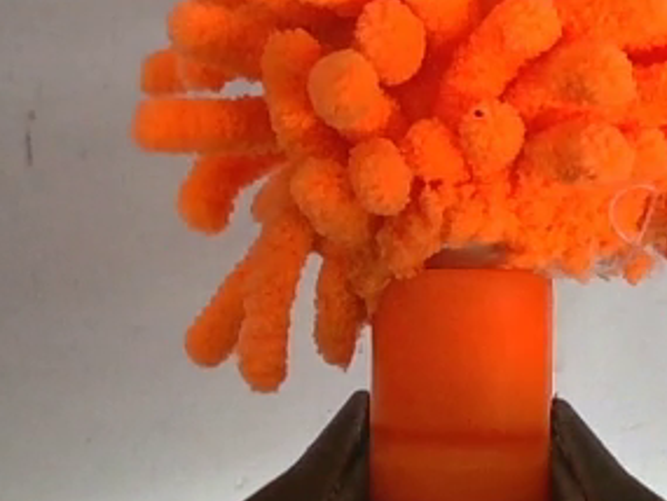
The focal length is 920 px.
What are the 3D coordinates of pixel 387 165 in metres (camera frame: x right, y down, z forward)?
(0.006, -0.010, 0.107)

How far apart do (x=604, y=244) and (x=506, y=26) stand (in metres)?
0.03

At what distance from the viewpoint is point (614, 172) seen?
102mm

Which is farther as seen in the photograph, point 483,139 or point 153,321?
point 153,321

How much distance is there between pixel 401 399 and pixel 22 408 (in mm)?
230

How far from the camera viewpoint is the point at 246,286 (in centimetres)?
12.6

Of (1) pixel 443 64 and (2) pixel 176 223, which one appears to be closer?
(1) pixel 443 64

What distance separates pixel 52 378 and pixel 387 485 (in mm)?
225

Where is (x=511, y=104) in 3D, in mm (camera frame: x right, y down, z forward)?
(21, -17, 108)

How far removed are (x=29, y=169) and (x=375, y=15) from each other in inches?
9.54

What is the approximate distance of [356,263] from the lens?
0.397ft

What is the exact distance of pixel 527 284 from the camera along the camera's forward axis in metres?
0.12

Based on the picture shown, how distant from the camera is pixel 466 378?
11.4 centimetres

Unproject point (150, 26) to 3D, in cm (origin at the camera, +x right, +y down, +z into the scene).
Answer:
(-6.1, -7.7, 33.4)

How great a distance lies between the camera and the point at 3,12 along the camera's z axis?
329 millimetres

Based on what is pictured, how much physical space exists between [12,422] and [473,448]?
238mm

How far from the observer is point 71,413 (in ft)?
1.04

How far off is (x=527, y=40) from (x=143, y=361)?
243 mm

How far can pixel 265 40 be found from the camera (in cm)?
11.9

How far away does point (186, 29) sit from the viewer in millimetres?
120

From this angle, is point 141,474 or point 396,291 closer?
point 396,291
